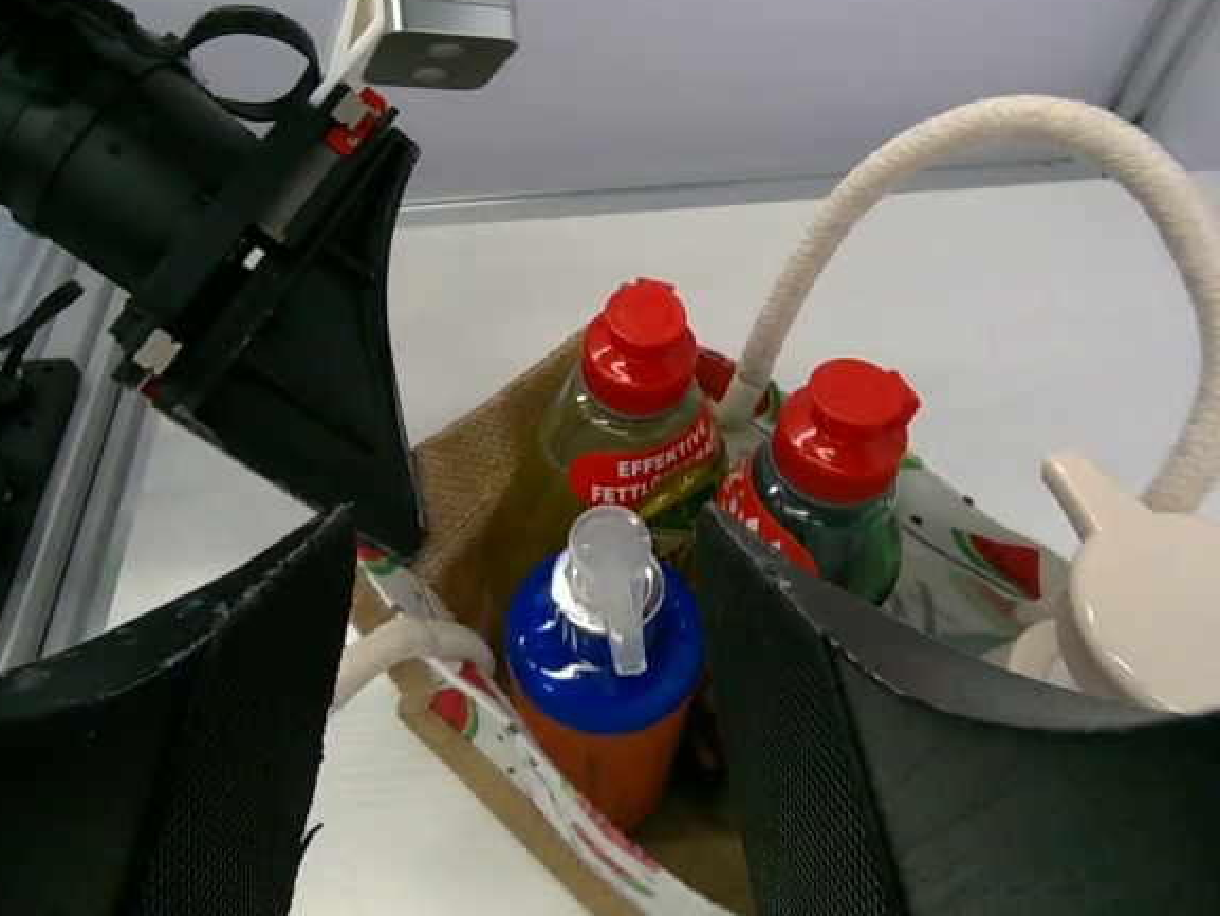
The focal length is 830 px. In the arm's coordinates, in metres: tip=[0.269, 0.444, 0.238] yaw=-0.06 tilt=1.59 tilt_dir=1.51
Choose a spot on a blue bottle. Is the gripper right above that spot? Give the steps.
Blue bottle: pixel (601, 620)
Where the gripper would land: (523, 732)
Offset right in the picture ≈ 0.018 m
Offset up in the picture ≈ 0.011 m
Picture right, in the arm's axes = (cos(yaw), sin(yaw)) = (cos(-0.06), sin(-0.06)) = (0.998, -0.060)
Picture up, in the arm's axes = (-sin(yaw), cos(yaw)) = (0.060, 0.998)
Move = offset right × picture right + offset up × picture up = 0.018 × (0.998, -0.060) + 0.011 × (0.060, 0.998) = (0.019, 0.010) m
Target = tip + move = (0.269, 0.444) + (0.019, 0.010) = (0.288, 0.454) m
Length of the move = √(0.019² + 0.010²) = 0.021 m
Lined up (within 0.02 m)? 0.021 ≥ 0.02, so no
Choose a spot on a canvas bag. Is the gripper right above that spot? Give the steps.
Canvas bag: pixel (977, 582)
Where the gripper would land: (523, 732)
Offset right in the picture ≈ 0.133 m
Offset up in the picture ≈ 0.038 m
Picture right, in the arm's axes = (cos(yaw), sin(yaw)) = (cos(-0.06), sin(-0.06)) = (0.998, -0.060)
Picture up, in the arm's axes = (-sin(yaw), cos(yaw)) = (0.060, 0.998)
Move = offset right × picture right + offset up × picture up = 0.133 × (0.998, -0.060) + 0.038 × (0.060, 0.998) = (0.135, 0.030) m
Target = tip + move = (0.269, 0.444) + (0.135, 0.030) = (0.404, 0.474) m
Length of the move = √(0.135² + 0.030²) = 0.138 m
Lined up (within 0.02 m)? 0.138 ≥ 0.02, so no
